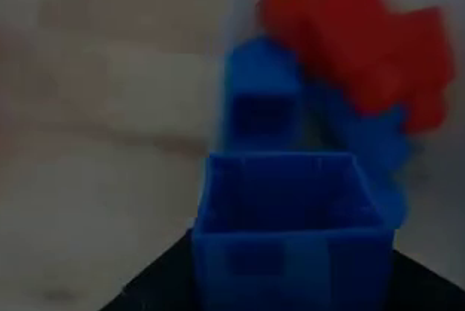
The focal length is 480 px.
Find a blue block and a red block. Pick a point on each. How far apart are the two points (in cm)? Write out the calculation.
Blue block: pixel (260, 84), depth ≈ 20.4 cm
Red block: pixel (427, 106), depth ≈ 23.2 cm
Offset in the image plane ≈ 8.2 cm
Depth offset = 23.2 - 20.4 = 2.8 cm
Distance = √(offset in the image plane² + depth offset²) = √(8.2² + 2.8²) = 8.7 cm
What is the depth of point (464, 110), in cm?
26.6
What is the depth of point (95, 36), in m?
0.254
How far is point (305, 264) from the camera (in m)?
0.075
